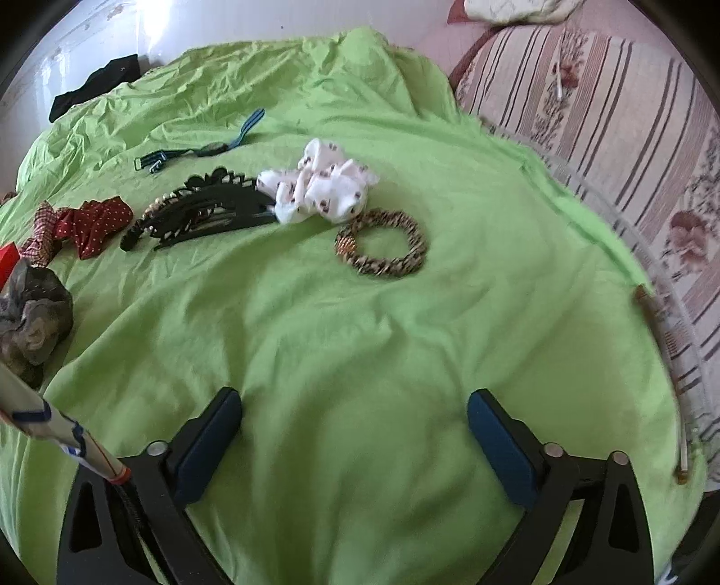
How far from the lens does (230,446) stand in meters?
0.091

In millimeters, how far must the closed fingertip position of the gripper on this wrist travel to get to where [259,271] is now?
87

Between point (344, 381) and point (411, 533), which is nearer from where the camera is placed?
point (411, 533)

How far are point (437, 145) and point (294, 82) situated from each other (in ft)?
1.000

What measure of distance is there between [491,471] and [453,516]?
2.3cm

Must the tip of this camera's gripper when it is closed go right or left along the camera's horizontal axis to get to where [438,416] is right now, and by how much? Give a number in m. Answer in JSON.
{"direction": "right", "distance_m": 0.033}

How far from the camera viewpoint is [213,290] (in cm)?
13.9

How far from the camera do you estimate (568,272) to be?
0.564 ft

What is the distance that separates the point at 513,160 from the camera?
30.7 cm

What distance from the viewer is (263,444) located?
91mm

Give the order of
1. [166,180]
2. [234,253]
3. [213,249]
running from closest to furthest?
[234,253] → [213,249] → [166,180]

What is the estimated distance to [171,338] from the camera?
0.398ft

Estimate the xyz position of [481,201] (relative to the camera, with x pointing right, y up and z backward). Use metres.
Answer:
(0.116, 0.100, -0.221)

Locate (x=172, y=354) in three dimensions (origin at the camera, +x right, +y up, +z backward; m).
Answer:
(-0.092, -0.022, -0.116)

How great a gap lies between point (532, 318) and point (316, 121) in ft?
1.206

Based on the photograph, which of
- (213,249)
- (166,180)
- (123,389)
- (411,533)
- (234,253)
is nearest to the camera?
(411,533)

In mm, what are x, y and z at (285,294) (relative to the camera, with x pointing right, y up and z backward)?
(-38, 9, -145)

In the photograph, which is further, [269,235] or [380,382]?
[269,235]

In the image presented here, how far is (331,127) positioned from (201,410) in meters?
0.367

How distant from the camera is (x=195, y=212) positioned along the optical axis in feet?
0.577

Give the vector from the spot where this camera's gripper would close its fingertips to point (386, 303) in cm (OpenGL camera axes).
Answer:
(1.5, 4.0, -1.4)

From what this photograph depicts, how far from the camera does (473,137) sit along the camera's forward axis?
0.345 m

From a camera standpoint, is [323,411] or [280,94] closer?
[323,411]

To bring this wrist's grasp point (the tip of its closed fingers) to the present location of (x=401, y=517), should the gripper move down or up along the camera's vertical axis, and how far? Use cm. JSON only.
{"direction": "down", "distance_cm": 3.3}

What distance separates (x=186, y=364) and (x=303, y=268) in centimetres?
8.4

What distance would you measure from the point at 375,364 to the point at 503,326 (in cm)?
7.6

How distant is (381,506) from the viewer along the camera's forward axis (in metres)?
0.076
